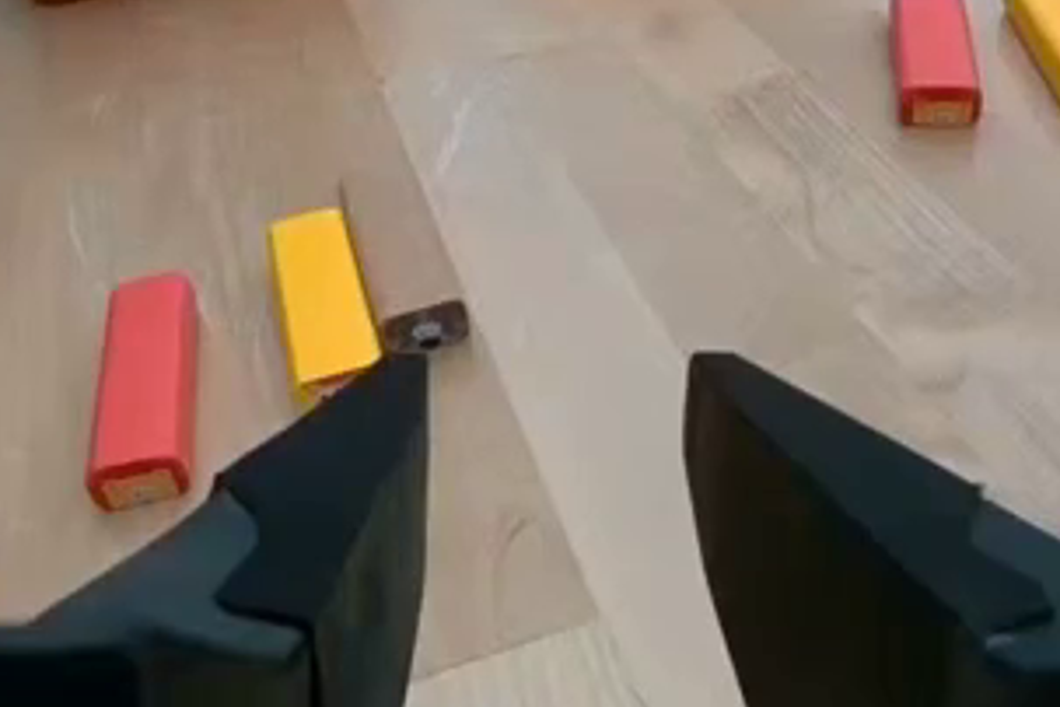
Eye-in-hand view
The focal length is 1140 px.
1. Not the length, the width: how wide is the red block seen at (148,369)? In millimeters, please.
25 mm
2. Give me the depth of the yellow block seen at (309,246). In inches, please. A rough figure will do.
13 in
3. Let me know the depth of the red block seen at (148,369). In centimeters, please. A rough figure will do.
30 cm
